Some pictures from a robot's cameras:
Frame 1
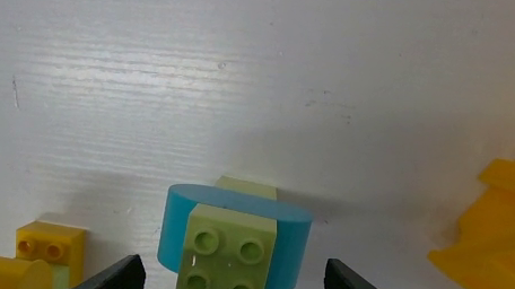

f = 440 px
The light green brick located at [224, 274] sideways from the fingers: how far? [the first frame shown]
3 millimetres to the left.
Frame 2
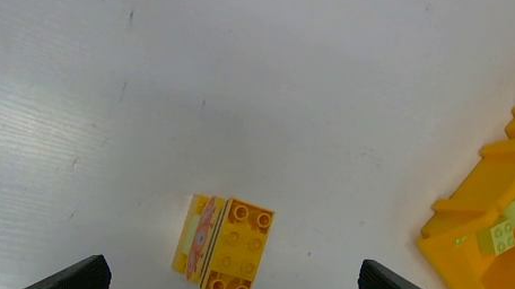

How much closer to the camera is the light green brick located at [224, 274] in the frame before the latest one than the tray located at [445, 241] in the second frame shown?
256 millimetres.
